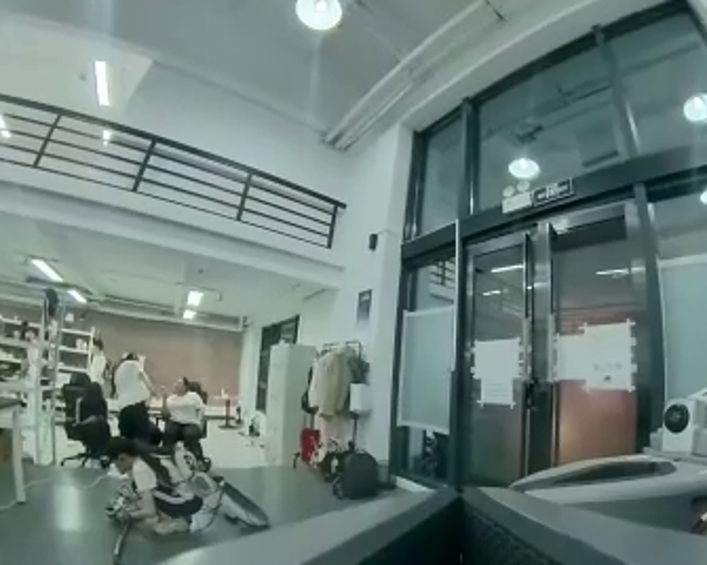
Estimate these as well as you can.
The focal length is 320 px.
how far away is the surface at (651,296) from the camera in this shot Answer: Roughly 1.344 metres from the viewpoint.
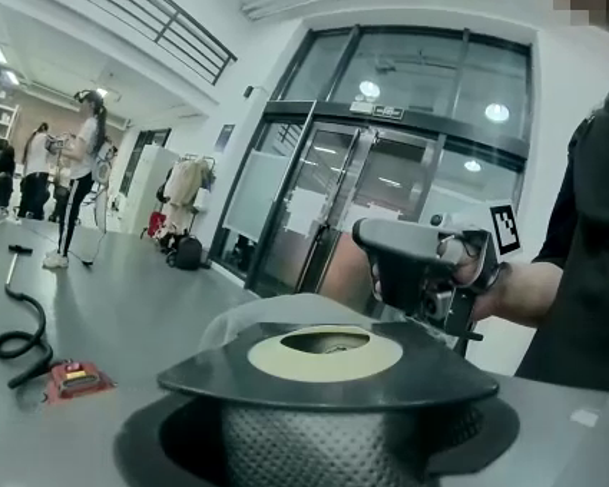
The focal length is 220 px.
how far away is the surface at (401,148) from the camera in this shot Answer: Roughly 2.097 metres from the viewpoint.
